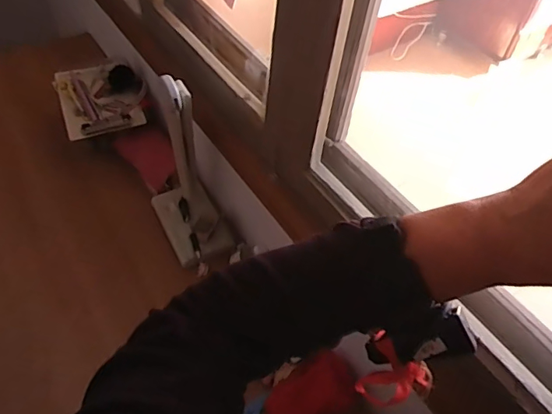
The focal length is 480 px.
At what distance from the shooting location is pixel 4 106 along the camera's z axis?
1321 millimetres

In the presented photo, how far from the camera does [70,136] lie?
35.70 inches

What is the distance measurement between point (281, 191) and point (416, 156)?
7.328ft

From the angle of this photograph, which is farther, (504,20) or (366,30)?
(504,20)

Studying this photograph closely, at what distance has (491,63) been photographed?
8.381 feet

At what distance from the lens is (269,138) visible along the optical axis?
2.146ft

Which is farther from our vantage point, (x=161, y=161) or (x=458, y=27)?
(x=458, y=27)

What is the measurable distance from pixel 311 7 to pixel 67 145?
0.613 meters

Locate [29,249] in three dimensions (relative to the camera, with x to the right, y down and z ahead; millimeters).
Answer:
(-441, 76, 847)

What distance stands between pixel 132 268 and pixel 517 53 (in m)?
2.425

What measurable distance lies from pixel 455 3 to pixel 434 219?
8.596 ft

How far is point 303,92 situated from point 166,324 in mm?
323

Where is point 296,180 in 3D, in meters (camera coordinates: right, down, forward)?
(0.026, -0.034, 0.638)

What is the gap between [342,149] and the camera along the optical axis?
65.3 cm

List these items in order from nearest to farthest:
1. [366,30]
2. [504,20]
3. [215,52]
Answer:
[366,30]
[215,52]
[504,20]

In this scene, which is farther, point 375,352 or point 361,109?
point 361,109

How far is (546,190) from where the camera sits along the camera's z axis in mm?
293

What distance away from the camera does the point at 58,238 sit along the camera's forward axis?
2.826ft

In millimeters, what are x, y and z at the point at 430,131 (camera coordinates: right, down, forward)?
(844, -415, 2687)

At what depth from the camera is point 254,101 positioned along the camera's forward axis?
698 mm

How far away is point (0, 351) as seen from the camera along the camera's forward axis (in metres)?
0.760

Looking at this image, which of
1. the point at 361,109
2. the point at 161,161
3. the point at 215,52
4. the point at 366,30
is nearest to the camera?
the point at 366,30

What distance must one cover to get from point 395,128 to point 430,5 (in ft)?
2.208
